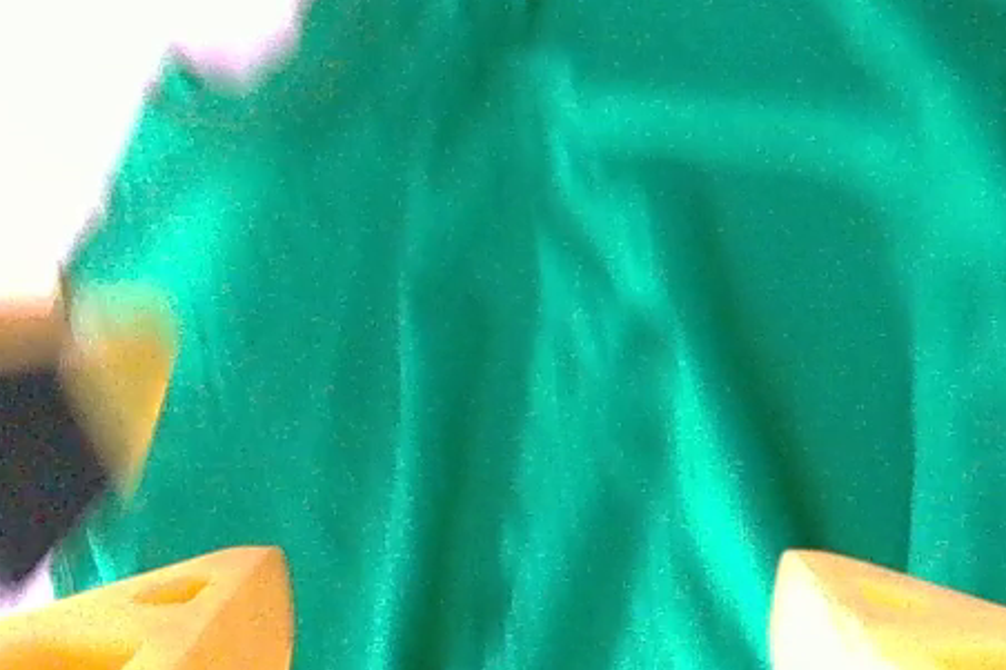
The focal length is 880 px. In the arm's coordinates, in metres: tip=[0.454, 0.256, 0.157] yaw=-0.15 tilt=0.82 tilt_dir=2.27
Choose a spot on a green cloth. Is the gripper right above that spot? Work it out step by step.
Green cloth: at (646, 245)
Where the gripper would land: (901, 445)
Error right in the picture ≈ -0.067 m
Error up in the picture ≈ 0.049 m
Picture right, in the arm's axes = (cos(yaw), sin(yaw)) = (cos(-0.15), sin(-0.15)) = (0.989, -0.149)
Picture up, in the arm's axes = (-sin(yaw), cos(yaw)) = (0.149, 0.989)
Move = error right × picture right + error up × picture up = -0.067 × (0.989, -0.149) + 0.049 × (0.149, 0.989) = (-0.059, 0.058) m
Target = tip + move = (0.454, 0.256) + (-0.059, 0.058) = (0.395, 0.314) m
Length of the move = √((-0.059)² + 0.058²) = 0.083 m
Lined up (within 0.02 m)? 0.083 ≥ 0.02, so no
